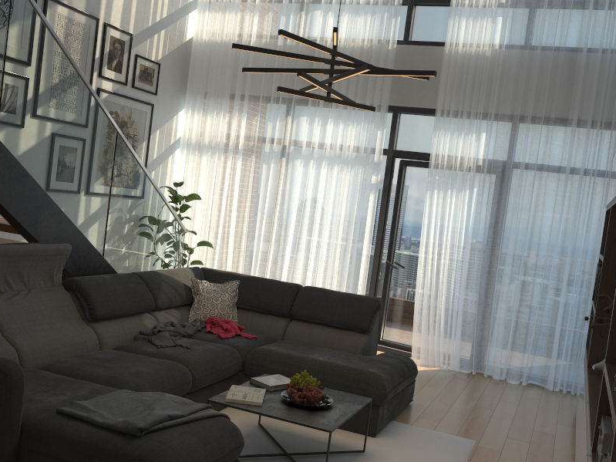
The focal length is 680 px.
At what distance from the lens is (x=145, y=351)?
4219 mm

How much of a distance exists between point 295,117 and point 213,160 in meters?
1.02

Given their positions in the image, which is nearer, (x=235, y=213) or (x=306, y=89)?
(x=306, y=89)

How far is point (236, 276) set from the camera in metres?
5.64

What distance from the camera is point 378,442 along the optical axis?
423 centimetres

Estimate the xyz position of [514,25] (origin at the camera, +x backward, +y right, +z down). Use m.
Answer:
(-6.21, 1.89, -1.88)

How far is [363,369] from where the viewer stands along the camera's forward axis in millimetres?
4380

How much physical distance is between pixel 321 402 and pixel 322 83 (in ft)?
5.65

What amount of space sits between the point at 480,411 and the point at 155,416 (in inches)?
124

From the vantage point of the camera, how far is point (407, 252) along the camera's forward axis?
711 cm

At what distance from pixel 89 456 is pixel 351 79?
497cm

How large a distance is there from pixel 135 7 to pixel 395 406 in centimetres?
453

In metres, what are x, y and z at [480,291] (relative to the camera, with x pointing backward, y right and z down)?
(-6.36, 1.62, 0.57)

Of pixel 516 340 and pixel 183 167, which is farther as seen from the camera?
pixel 183 167

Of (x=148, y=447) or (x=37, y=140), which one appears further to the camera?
(x=37, y=140)

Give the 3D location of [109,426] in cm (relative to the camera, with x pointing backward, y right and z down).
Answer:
(-279, -81, 79)

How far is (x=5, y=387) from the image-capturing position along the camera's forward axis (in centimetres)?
273

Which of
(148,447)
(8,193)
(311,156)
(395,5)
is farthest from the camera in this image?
(311,156)

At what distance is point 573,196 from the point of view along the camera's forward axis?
605 cm

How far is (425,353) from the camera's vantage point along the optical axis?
244 inches

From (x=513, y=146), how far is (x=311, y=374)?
10.2 feet

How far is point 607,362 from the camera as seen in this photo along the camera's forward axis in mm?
2908

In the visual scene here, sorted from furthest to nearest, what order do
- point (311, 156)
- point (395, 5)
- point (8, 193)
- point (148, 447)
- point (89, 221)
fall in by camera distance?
1. point (311, 156)
2. point (395, 5)
3. point (89, 221)
4. point (8, 193)
5. point (148, 447)
